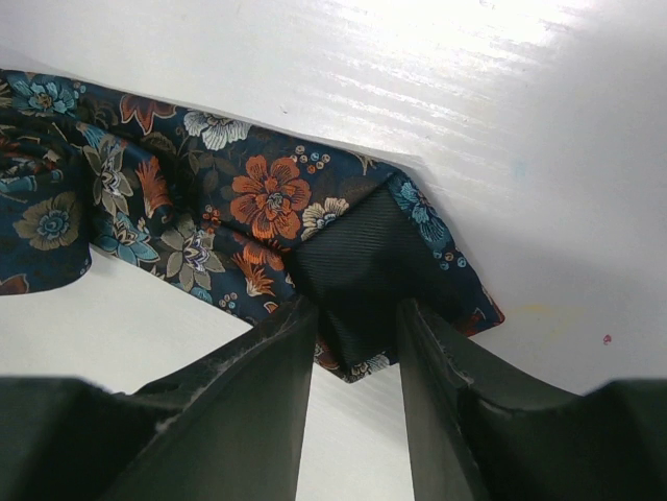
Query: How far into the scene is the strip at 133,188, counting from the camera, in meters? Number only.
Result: 0.171
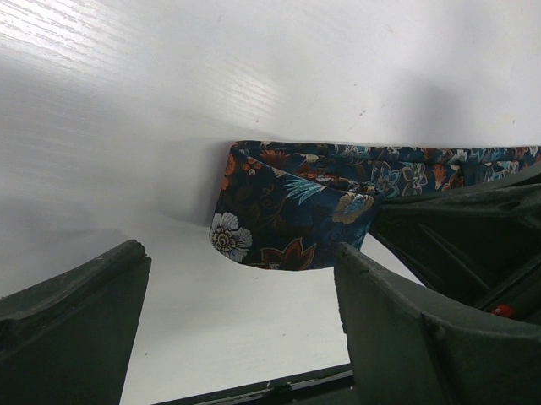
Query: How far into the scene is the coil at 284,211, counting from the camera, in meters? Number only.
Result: 0.155
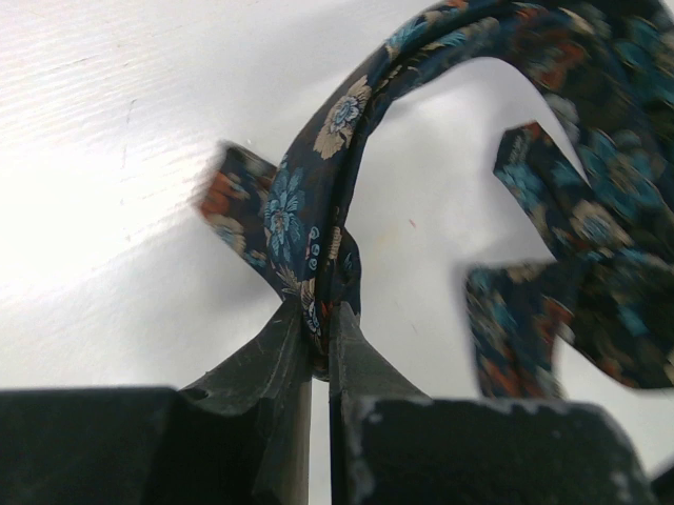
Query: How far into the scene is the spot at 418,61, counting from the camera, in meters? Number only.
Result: 0.132
